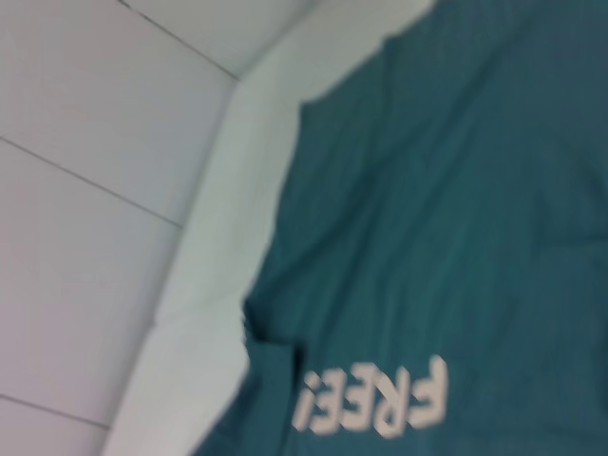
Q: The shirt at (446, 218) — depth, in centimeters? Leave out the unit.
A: 47.8
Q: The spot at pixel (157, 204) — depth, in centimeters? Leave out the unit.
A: 109.8
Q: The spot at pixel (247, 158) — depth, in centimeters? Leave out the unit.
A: 99.0
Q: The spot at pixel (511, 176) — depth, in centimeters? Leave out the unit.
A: 44.0
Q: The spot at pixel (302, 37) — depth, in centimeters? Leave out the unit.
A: 105.2
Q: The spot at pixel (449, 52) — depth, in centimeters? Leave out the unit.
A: 59.7
